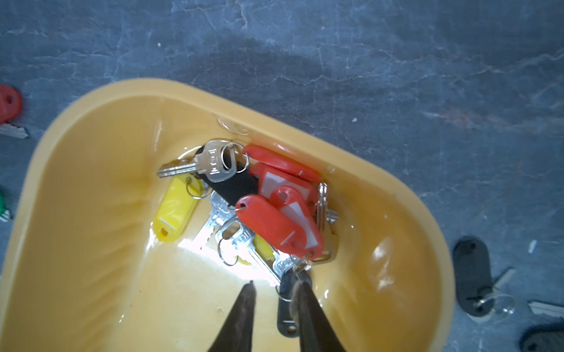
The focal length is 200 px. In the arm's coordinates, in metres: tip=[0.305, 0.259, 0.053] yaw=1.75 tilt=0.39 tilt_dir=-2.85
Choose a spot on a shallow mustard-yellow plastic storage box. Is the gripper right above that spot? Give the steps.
Shallow mustard-yellow plastic storage box: at (102, 289)
Spot straight below the gripper: (280, 253)
Gap right in the picture ~ -0.110 m
Gap up in the picture ~ -0.019 m
Picture right, in the arm's axes = (cos(yaw), sin(yaw)) = (cos(1.75), sin(1.75)) = (-0.178, 0.984)
Picture up, in the arm's axes = (-sin(yaw), cos(yaw)) = (-0.984, -0.178)
Move = gap right * picture right + gap up * picture up = -0.110 * (-0.178, 0.984) + (-0.019) * (-0.984, -0.178) = (0.038, -0.105) m
Goal = tip + move = (0.305, 0.259) + (0.038, -0.105) = (0.343, 0.154) m
Length of the move = sqrt(0.038**2 + (-0.105)**2) = 0.112 m
Lined up (within 0.02 m)? 0.112 >= 0.02, so no
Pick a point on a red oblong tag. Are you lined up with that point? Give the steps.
Red oblong tag: at (259, 215)
Spot straight below the gripper: (280, 253)
Gap right in the picture ~ -0.012 m
Gap up in the picture ~ 0.025 m
Picture right, in the arm's axes = (cos(yaw), sin(yaw)) = (cos(1.75), sin(1.75)) = (-0.178, 0.984)
Picture up, in the arm's axes = (-sin(yaw), cos(yaw)) = (-0.984, -0.178)
Move = gap right * picture right + gap up * picture up = -0.012 * (-0.178, 0.984) + 0.025 * (-0.984, -0.178) = (-0.022, -0.016) m
Goal = tip + move = (0.305, 0.259) + (-0.022, -0.016) = (0.283, 0.243) m
Length of the move = sqrt((-0.022)**2 + (-0.016)**2) = 0.027 m
Lined up (within 0.02 m)? 0.027 >= 0.02, so no
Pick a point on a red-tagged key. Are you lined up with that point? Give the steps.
Red-tagged key: at (286, 199)
Spot straight below the gripper: (280, 253)
Gap right in the picture ~ 0.004 m
Gap up in the picture ~ 0.034 m
Picture right, in the arm's axes = (cos(yaw), sin(yaw)) = (cos(1.75), sin(1.75)) = (-0.178, 0.984)
Picture up, in the arm's axes = (-sin(yaw), cos(yaw)) = (-0.984, -0.178)
Move = gap right * picture right + gap up * picture up = 0.004 * (-0.178, 0.984) + 0.034 * (-0.984, -0.178) = (-0.034, -0.002) m
Goal = tip + move = (0.305, 0.259) + (-0.034, -0.002) = (0.271, 0.257) m
Length of the move = sqrt((-0.034)**2 + (-0.002)**2) = 0.034 m
Lined up (within 0.02 m)? 0.034 >= 0.02, so no
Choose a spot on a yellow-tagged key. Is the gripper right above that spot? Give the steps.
Yellow-tagged key: at (177, 206)
Spot straight below the gripper: (280, 253)
Gap right in the picture ~ -0.069 m
Gap up in the picture ~ 0.028 m
Picture right, in the arm's axes = (cos(yaw), sin(yaw)) = (cos(1.75), sin(1.75)) = (-0.178, 0.984)
Picture up, in the arm's axes = (-sin(yaw), cos(yaw)) = (-0.984, -0.178)
Move = gap right * picture right + gap up * picture up = -0.069 * (-0.178, 0.984) + 0.028 * (-0.984, -0.178) = (-0.015, -0.073) m
Goal = tip + move = (0.305, 0.259) + (-0.015, -0.073) = (0.290, 0.186) m
Length of the move = sqrt((-0.015)**2 + (-0.073)**2) = 0.075 m
Lined up (within 0.02 m)? 0.075 >= 0.02, so no
